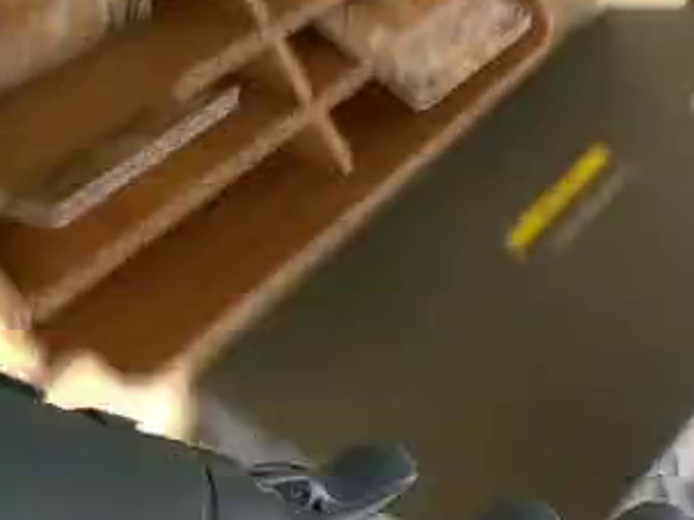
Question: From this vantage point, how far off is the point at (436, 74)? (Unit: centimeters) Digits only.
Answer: 33.0

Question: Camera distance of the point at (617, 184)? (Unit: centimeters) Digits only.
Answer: 48.7

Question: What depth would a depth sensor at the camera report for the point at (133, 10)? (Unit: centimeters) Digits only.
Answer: 33.2

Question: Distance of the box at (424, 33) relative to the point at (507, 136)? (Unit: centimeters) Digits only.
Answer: 23.8

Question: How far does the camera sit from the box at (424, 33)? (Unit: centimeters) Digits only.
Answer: 33.9

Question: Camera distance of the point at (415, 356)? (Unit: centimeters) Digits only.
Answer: 45.6

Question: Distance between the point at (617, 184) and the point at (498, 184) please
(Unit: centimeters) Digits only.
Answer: 7.1

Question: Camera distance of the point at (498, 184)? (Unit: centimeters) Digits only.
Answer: 53.4

